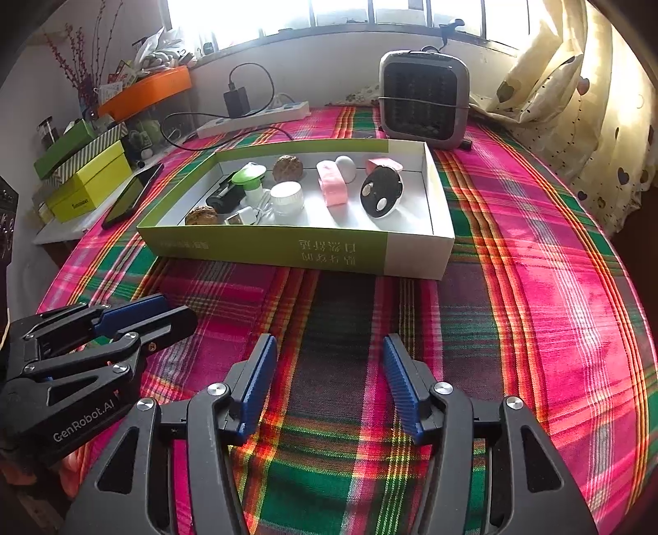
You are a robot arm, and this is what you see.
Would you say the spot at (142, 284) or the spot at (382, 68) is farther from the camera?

It would be the spot at (382, 68).

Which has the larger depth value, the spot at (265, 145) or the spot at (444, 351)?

It would be the spot at (265, 145).

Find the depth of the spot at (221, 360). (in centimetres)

Around 12.9 cm.

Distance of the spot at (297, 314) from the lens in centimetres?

It's 14.4 cm away.

